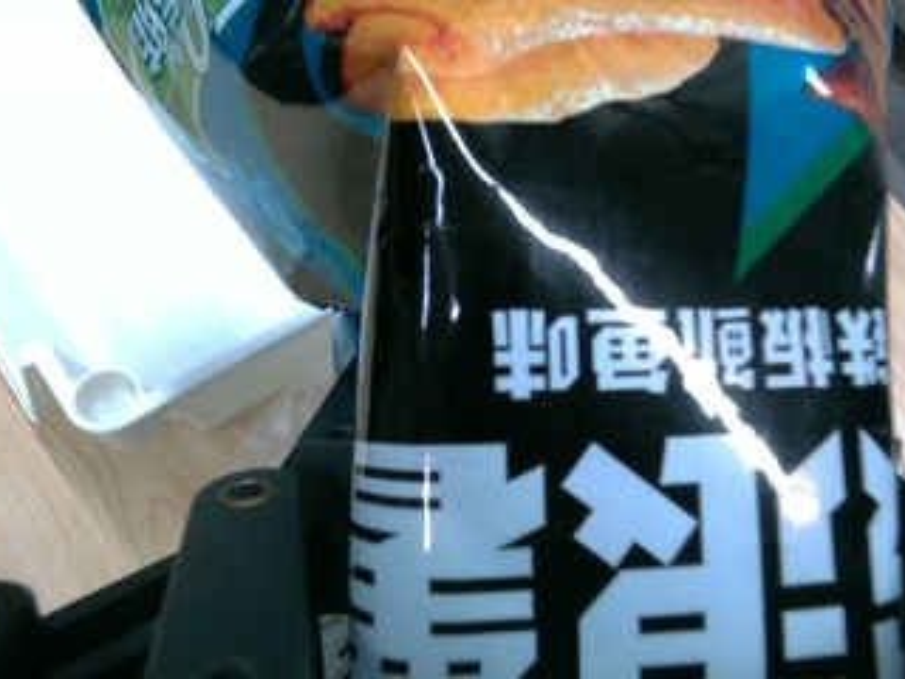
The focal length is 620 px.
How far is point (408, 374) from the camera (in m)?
0.060
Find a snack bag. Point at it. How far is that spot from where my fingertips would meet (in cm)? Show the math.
Where the fingertips would meet: at (565, 374), depth ≈ 11.2 cm
Snack bag: at (623, 505), depth ≈ 5.9 cm
Forward = object depth - fingertip depth = 5.9 - 11.2 = -5.3 cm
Right of the fingertips ≈ 0.2 cm
Down from the fingertips ≈ 1.0 cm
Straight-line distance = √(forward² + right² + down²) = √((-5.3)² + 0.2² + 1.0²) = 5.4 cm
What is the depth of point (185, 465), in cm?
24.2
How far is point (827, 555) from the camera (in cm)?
6.1
